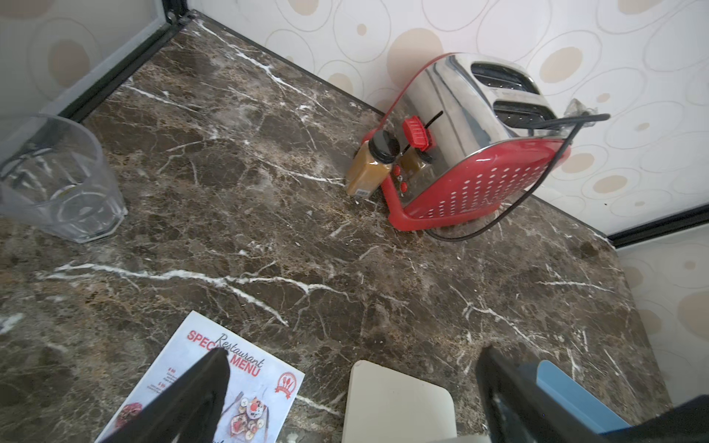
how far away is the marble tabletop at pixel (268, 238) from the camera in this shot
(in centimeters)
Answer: 32.8 centimeters
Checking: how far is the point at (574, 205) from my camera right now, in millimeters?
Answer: 671 millimeters
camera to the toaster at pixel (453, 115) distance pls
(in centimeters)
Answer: 30.3 centimeters
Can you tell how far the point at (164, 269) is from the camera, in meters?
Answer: 0.271 meters
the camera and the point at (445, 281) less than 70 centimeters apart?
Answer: yes
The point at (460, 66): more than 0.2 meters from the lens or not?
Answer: yes
